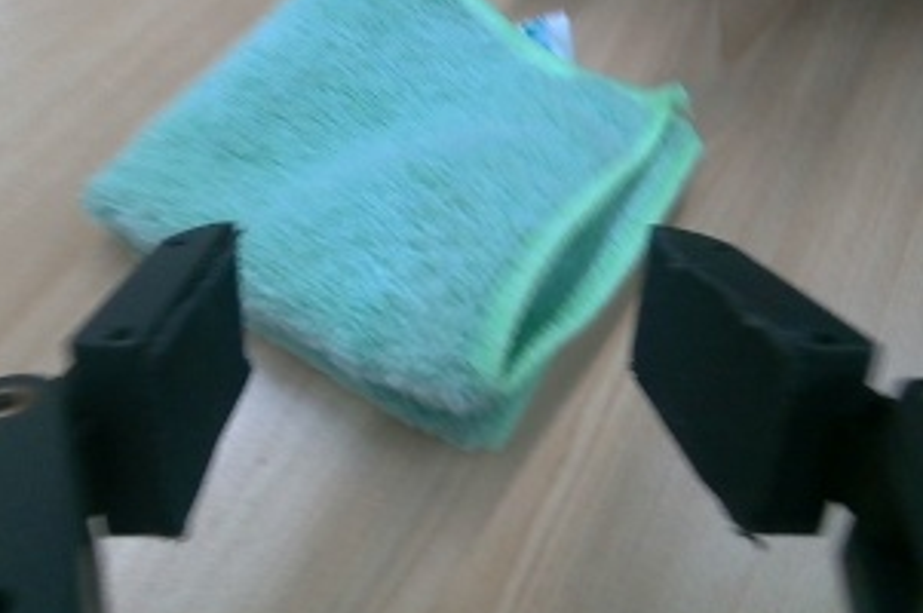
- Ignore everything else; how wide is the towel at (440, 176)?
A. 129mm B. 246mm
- A
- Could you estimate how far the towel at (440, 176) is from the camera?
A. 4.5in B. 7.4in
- B
